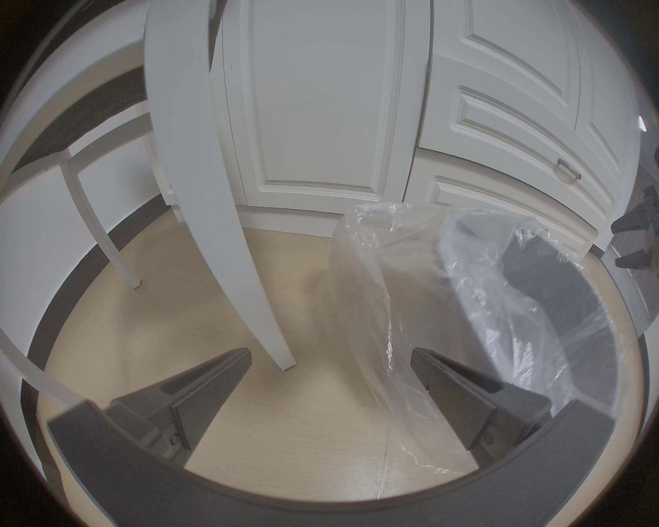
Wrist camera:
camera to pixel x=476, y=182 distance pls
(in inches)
approximately 11.5 inches
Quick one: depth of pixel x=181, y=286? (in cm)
approximately 35.7 centimetres
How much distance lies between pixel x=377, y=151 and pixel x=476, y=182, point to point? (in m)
approximately 0.227 metres
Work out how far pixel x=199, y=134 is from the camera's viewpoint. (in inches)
approximately 2.0 inches
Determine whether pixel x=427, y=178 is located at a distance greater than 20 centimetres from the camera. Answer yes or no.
yes
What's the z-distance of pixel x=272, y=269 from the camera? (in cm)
approximately 41.0 centimetres
